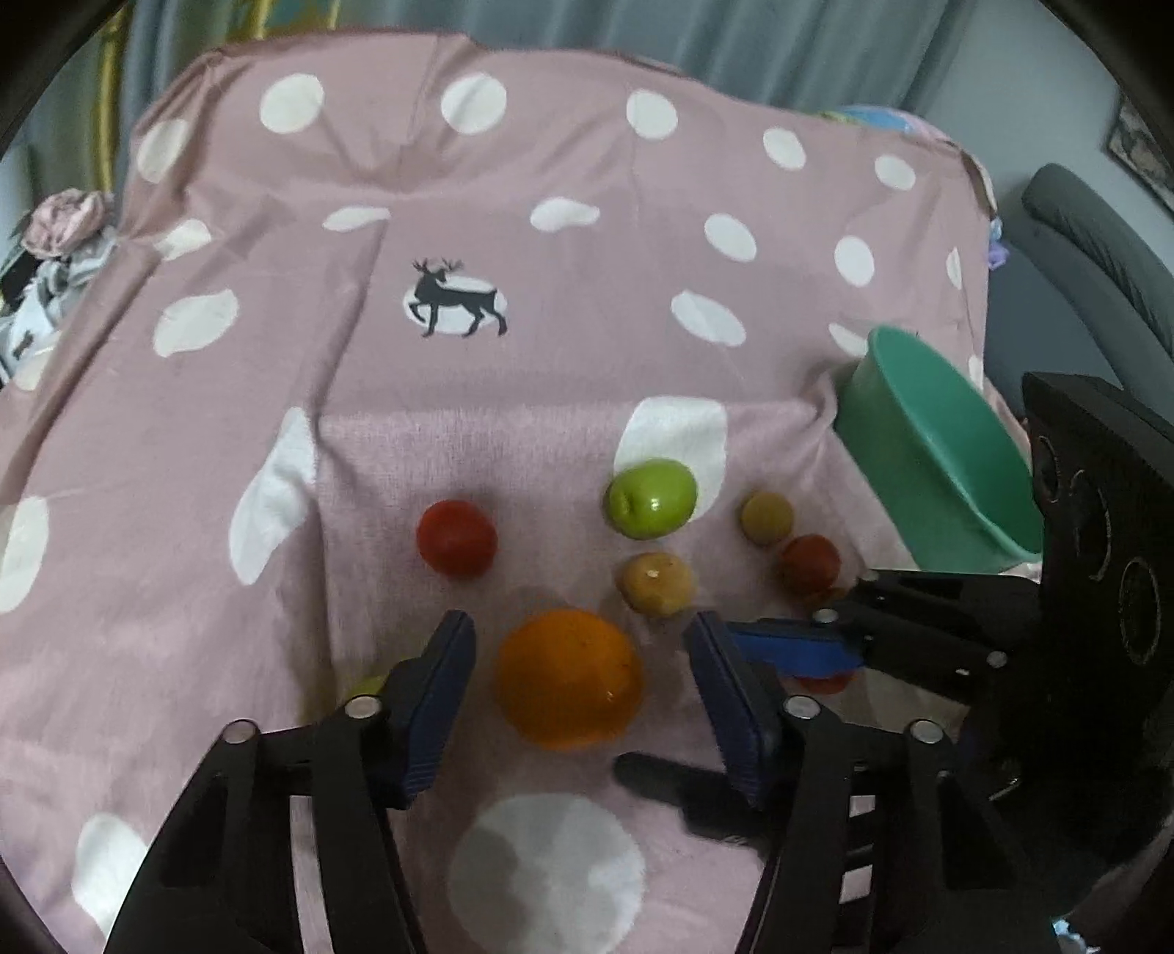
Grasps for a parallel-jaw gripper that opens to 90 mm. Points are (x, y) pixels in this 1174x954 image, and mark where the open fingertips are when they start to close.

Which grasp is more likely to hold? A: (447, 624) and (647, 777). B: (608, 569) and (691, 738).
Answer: A

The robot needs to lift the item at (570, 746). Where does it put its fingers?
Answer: [[492, 615], [626, 762]]

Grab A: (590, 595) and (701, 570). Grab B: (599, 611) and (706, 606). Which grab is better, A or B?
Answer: A

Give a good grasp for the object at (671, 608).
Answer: [[609, 558], [696, 621]]

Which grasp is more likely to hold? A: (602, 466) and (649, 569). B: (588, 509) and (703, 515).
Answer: B

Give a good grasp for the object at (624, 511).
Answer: [[587, 506], [700, 502]]

